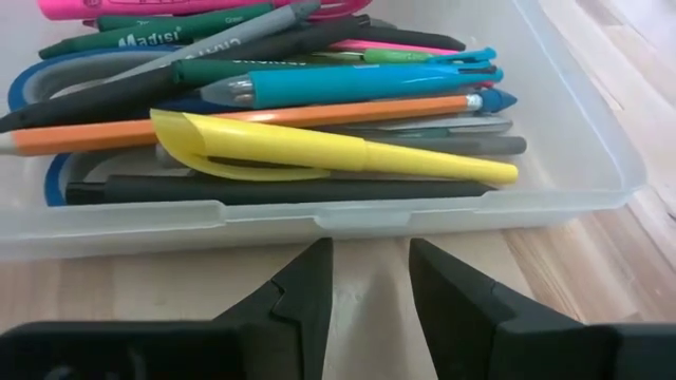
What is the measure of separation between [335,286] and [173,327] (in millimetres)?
84

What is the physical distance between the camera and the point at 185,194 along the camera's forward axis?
97 millimetres

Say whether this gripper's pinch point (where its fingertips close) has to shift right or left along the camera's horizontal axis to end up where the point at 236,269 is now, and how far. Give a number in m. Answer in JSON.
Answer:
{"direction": "left", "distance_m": 0.043}

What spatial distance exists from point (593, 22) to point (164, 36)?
294 mm

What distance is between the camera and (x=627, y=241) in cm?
15.5

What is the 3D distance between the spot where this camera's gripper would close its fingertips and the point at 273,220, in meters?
0.034

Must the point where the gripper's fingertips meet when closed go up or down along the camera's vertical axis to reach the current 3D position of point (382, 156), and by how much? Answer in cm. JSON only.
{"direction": "up", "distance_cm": 3.0}

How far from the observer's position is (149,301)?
0.099 m

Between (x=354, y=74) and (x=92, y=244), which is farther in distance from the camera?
(x=354, y=74)

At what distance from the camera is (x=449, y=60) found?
139mm

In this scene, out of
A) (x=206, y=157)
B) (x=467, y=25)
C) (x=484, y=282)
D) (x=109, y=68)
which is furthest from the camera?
(x=467, y=25)

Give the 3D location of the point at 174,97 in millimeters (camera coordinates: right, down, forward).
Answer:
(-52, -30, 109)

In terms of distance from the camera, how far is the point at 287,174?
0.105m

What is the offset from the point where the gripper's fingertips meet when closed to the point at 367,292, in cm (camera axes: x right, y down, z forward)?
(-0.1, 1.6, 0.8)

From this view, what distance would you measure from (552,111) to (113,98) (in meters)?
0.174

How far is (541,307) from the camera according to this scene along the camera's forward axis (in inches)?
2.50

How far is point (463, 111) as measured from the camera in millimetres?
139

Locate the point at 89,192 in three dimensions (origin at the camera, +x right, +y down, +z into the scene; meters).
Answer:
(-0.070, 0.000, 0.095)

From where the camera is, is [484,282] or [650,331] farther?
[484,282]

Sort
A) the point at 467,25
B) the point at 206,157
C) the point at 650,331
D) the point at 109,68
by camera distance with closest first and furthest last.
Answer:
1. the point at 650,331
2. the point at 206,157
3. the point at 109,68
4. the point at 467,25

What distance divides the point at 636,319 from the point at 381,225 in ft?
0.373

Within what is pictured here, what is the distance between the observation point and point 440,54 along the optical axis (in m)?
0.142

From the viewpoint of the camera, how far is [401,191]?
119 mm

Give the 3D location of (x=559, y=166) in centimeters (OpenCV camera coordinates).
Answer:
(9.8, -1.2, 15.3)

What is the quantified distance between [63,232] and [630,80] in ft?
1.009

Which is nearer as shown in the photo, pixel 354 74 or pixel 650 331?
pixel 650 331

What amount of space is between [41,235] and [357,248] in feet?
0.293
